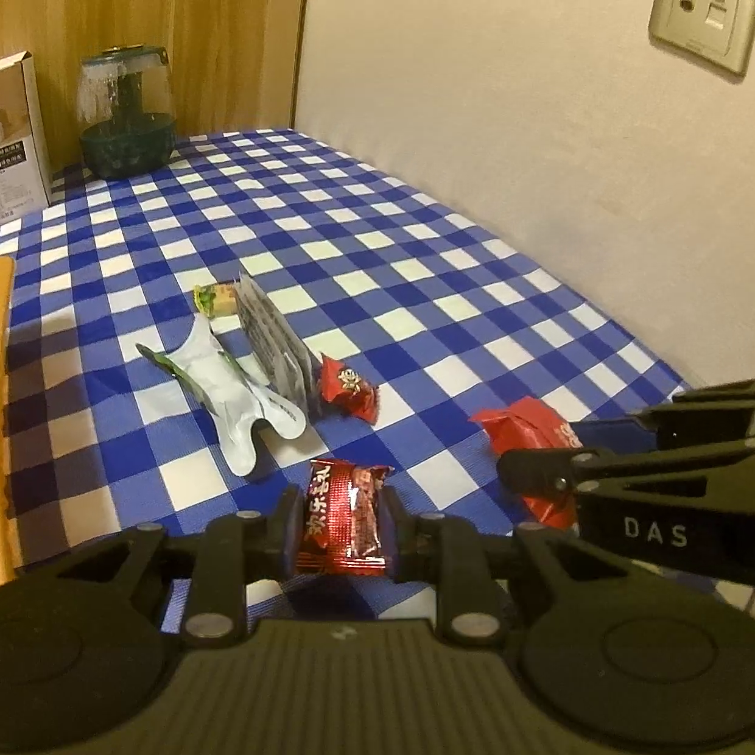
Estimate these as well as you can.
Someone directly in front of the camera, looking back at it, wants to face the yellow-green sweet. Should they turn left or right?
right
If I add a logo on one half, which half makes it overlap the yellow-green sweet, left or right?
left
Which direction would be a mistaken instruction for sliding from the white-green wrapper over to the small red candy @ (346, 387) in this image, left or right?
left
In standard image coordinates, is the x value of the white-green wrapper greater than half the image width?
no
